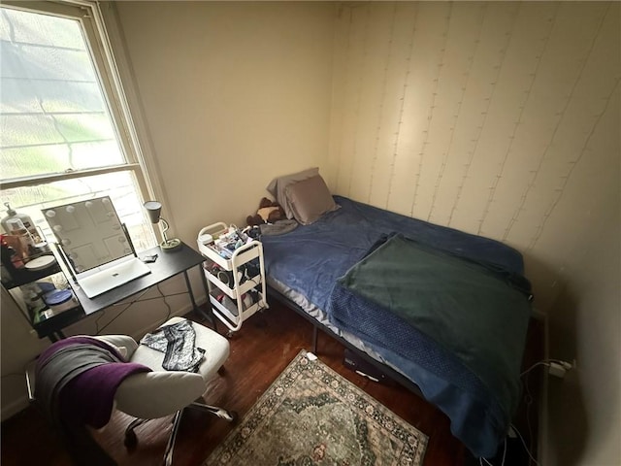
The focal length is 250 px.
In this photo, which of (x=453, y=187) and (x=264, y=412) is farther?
(x=453, y=187)

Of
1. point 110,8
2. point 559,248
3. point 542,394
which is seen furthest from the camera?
point 559,248

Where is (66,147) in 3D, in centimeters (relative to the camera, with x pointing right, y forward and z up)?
(-130, 131, 46)

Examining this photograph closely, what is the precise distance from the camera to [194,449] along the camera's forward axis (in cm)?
126

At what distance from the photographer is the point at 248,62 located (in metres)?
1.83

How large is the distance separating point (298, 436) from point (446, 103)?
8.25 ft

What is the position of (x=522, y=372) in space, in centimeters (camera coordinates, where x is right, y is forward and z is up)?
(142, 165, -93)

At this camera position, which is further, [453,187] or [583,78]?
[453,187]

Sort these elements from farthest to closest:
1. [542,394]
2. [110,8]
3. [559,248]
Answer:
[559,248]
[542,394]
[110,8]

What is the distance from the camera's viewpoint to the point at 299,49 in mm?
2107

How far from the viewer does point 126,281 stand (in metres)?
1.33

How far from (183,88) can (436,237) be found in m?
2.19

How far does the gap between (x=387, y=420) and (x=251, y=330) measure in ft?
3.53

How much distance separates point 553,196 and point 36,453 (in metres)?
3.46

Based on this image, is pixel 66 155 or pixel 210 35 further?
pixel 210 35

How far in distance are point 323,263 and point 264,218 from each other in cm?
78

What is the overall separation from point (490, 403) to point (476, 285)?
23.2 inches

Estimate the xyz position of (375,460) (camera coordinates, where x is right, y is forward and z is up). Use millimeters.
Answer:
(324, 1234, -1141)

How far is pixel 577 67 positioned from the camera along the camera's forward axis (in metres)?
1.51

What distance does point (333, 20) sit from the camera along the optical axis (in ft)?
7.48

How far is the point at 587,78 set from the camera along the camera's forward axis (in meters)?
1.50

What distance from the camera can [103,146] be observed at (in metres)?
1.42

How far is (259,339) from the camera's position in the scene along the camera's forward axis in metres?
1.85
